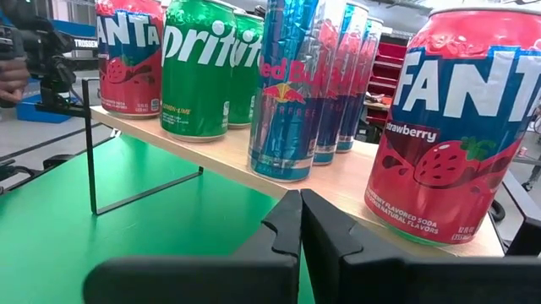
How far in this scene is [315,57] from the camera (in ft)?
0.583

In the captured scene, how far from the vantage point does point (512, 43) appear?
125 mm

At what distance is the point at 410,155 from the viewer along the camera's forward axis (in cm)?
14.7

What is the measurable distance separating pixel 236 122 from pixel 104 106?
0.151 m

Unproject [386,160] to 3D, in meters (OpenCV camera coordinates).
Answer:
(0.068, 0.004, 0.160)

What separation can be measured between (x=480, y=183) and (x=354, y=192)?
8.8 centimetres

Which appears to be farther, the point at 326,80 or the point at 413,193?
the point at 326,80

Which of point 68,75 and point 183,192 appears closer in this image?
point 183,192

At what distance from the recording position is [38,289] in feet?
0.884

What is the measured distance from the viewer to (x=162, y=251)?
0.342m

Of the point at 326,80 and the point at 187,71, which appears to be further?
the point at 187,71

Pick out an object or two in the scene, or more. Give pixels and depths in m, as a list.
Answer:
- red can [447, 127]: 0.134 m

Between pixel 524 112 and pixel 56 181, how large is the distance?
57.4 cm

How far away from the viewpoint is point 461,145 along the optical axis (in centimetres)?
13.4

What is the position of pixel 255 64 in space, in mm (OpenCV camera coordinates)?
(-18, -99, 303)

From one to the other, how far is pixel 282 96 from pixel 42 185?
454mm

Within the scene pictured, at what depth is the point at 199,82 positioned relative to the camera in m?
0.239

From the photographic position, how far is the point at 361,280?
0.162 feet
